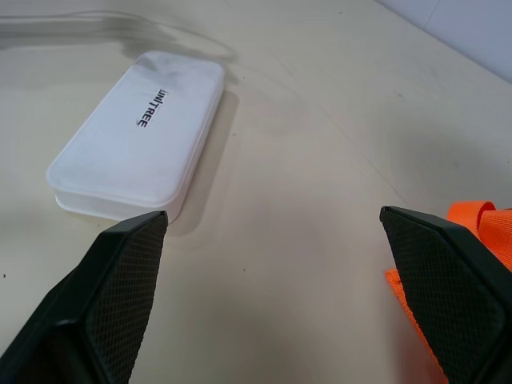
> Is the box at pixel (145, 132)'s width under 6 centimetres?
no
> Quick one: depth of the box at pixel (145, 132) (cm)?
About 21.4 centimetres from the camera.
